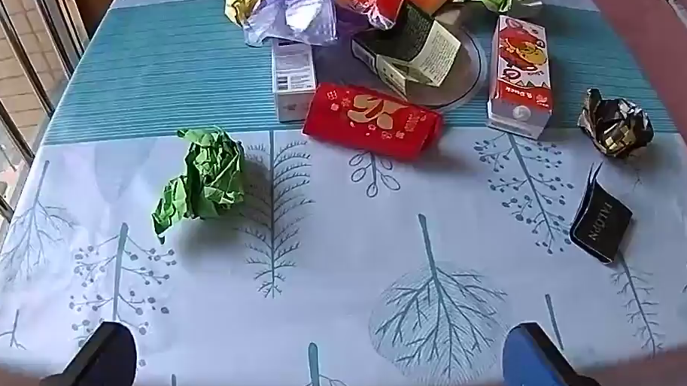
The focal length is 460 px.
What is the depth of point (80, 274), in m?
0.310
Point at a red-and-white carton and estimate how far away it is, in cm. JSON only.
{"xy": [522, 78], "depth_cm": 36.9}
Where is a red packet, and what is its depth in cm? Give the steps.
Pixel: (370, 121)
Opposite edges: (367, 150), (380, 92)
Size in pixels = √((380 - 367)² + (150 - 92)²) = 59 px
True size ≈ 4.6 cm
Distance = focal length × true size / size in pixels = 460 × 4.6 / 59 = 35.9 cm
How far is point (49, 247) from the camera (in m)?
0.323
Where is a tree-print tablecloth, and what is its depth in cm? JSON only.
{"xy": [391, 293], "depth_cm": 30.3}
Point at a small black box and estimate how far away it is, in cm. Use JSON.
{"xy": [602, 224], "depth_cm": 31.8}
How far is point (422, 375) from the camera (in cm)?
26.9
